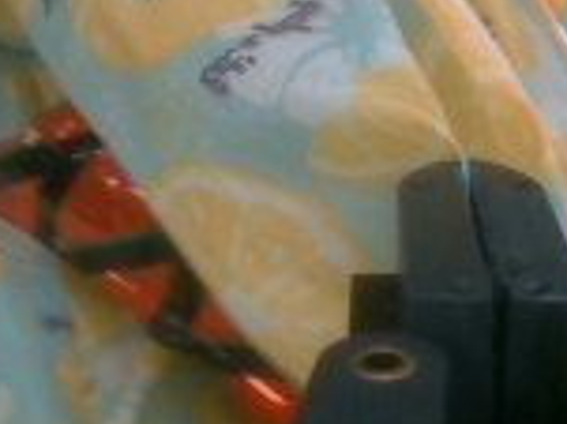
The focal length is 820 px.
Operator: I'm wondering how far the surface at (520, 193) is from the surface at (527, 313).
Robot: Approx. 3 cm.
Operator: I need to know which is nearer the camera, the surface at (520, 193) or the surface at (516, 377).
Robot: The surface at (516, 377).
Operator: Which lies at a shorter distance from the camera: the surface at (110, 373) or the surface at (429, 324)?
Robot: The surface at (429, 324).
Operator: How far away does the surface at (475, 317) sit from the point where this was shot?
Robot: Approx. 8 cm.
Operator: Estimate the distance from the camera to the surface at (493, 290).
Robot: Approx. 8 cm.
